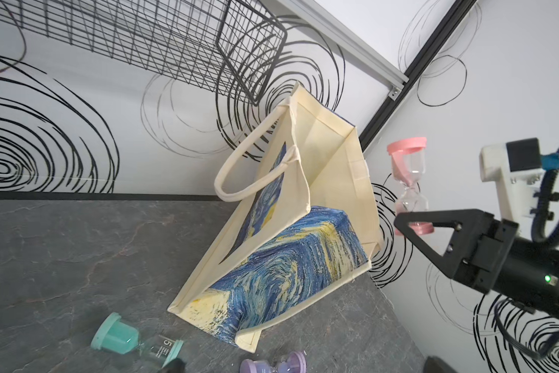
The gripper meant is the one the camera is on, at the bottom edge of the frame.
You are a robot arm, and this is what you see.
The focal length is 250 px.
Q: Euclidean distance, fingertips → the teal hourglass near column 136, row 342? Round it.
A: 35 cm
